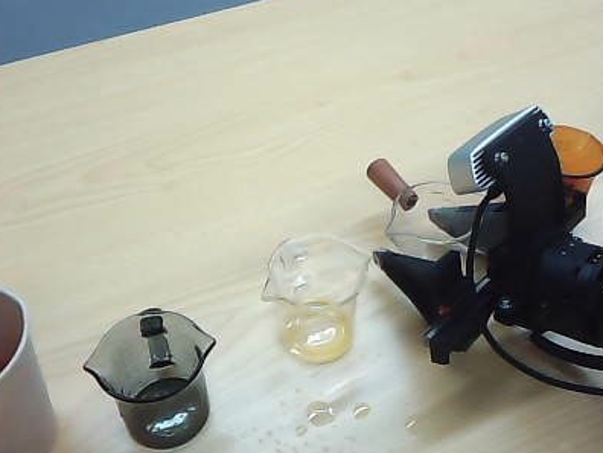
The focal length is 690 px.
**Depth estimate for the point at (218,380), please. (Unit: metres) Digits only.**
0.433

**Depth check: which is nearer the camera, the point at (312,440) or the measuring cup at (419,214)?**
point at (312,440)

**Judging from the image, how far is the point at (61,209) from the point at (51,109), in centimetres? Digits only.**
13.3

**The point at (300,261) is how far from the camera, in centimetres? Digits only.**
50.0

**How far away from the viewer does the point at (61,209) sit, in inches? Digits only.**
21.4

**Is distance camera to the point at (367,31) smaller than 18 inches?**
No.

